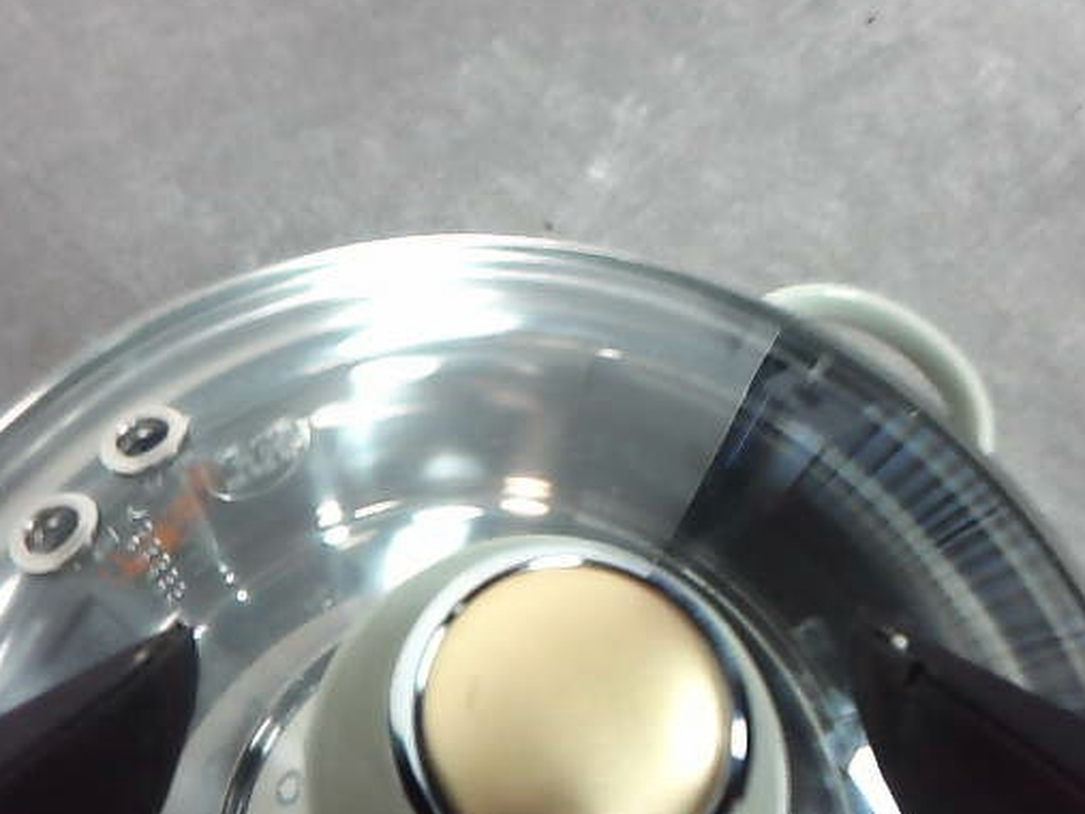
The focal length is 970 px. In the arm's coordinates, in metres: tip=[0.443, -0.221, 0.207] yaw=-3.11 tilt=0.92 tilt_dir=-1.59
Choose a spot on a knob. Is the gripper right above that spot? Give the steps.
Knob: pixel (570, 720)
Going straight down, the gripper lands at: (524, 650)
Gap right in the picture ≈ 0.005 m
Gap up in the picture ≈ -0.011 m
Picture right, in the arm's axes = (cos(yaw), sin(yaw)) = (cos(-3.11), sin(-3.11)) = (-1.000, -0.032)
Picture up, in the arm's axes = (-sin(yaw), cos(yaw)) = (0.032, -1.000)
Move = gap right × picture right + gap up × picture up = 0.005 × (-1.000, -0.032) + (-0.011) × (0.032, -1.000) = (-0.005, 0.011) m
Target = tip + move = (0.443, -0.221) + (-0.005, 0.011) = (0.438, -0.210) m
Distance to move = √((-0.005)² + 0.011²) = 0.012 m
Lined up (within 0.02 m)? 0.012 < 0.02, so yes
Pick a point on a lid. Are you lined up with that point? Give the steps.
Lid: pixel (467, 386)
Going straight down, the gripper lands at: (524, 650)
Gap right in the picture ≈ -0.009 m
Gap up in the picture ≈ 0.088 m
Picture right, in the arm's axes = (cos(yaw), sin(yaw)) = (cos(-3.11), sin(-3.11)) = (-1.000, -0.032)
Picture up, in the arm's axes = (-sin(yaw), cos(yaw)) = (0.032, -1.000)
Move = gap right × picture right + gap up × picture up = -0.009 × (-1.000, -0.032) + 0.088 × (0.032, -1.000) = (0.012, -0.088) m
Target = tip + move = (0.443, -0.221) + (0.012, -0.088) = (0.455, -0.309) m
Distance to move = √(0.012² + (-0.088)²) = 0.089 m
Lined up (within 0.02 m)? 0.089 ≥ 0.02, so no
